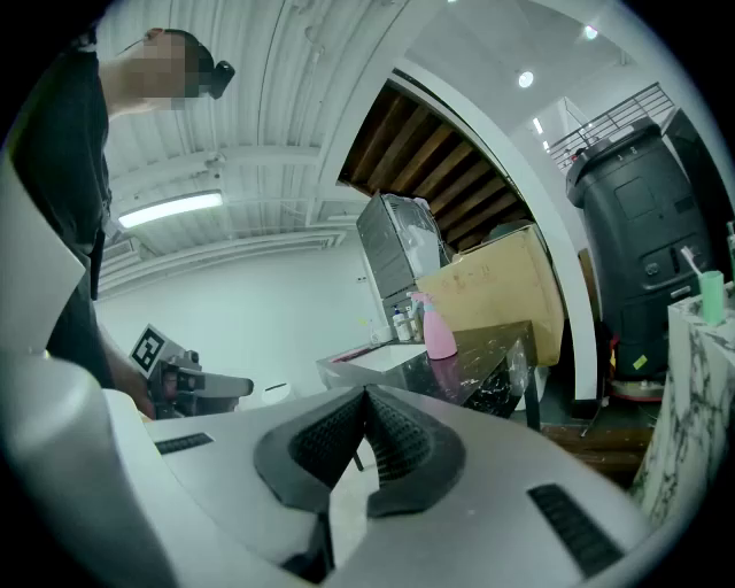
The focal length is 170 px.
Query: Depth of the spot at pixel [237, 349] from the viewer? Use centimetres. Round it.
Result: Roughly 210 cm
Query: Report the point-to-point distance between the spot at pixel [277, 349] and the spot at pixel [370, 252]. Use centimetres. Round it.
Result: Roughly 196 cm
Query: Work out how far the spot at pixel [226, 253] is from the spot at pixel [237, 349]. Use centimetres. Round it.
Result: Roughly 143 cm
Query: What's the depth of the spot at pixel [277, 349] in this frame? Use centimetres. Round it.
Result: Roughly 235 cm
Query: Range to the spot at pixel [407, 306]? Use centimetres. Round it.
Result: Roughly 134 cm
